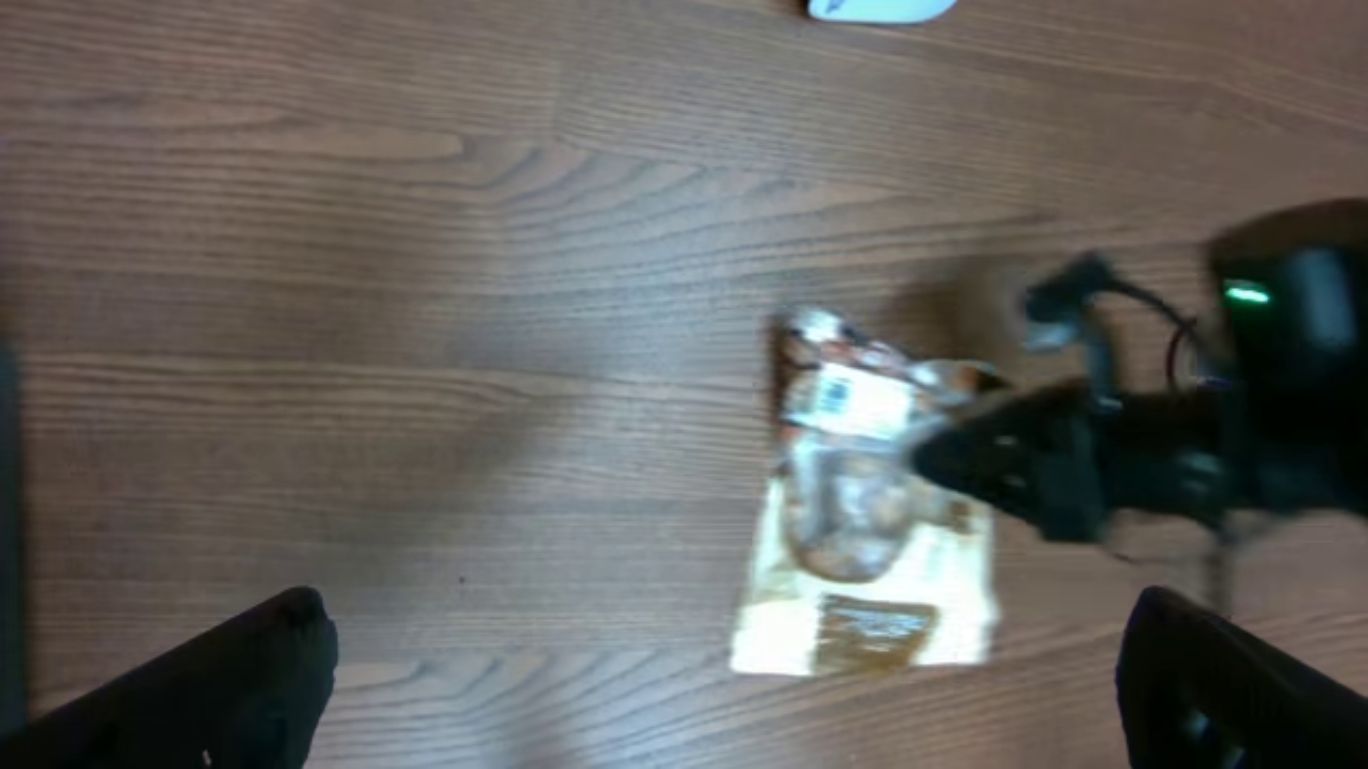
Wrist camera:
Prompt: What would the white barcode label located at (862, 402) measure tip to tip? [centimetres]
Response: 6 centimetres.

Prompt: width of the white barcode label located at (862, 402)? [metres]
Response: 0.04 metres.

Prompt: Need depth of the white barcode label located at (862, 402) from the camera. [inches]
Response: 17 inches.

